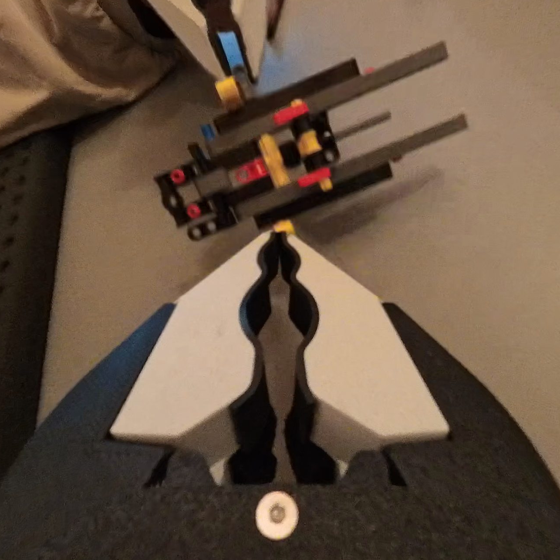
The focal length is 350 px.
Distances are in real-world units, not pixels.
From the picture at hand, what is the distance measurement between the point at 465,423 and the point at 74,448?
0.233ft

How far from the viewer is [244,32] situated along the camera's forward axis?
15.1 centimetres

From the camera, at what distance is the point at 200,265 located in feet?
0.731

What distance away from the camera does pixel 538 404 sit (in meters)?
0.137

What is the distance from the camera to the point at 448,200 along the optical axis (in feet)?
0.591

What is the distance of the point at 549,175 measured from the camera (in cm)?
16.6

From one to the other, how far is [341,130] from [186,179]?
115 millimetres

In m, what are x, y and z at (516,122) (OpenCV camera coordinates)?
(0.125, -0.084, 0.182)

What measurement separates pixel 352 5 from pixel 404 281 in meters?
0.231

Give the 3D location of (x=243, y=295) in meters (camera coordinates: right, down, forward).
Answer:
(-0.010, 0.004, 0.099)

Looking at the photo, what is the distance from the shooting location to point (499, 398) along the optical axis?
14.2 centimetres

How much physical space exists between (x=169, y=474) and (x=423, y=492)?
41mm

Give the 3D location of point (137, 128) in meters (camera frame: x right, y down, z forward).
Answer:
(-0.124, -0.134, 0.305)

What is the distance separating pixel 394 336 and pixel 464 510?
0.123ft

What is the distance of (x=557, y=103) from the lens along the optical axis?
0.582 ft

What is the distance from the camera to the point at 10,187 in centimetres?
30.1

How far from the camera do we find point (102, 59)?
0.968 ft
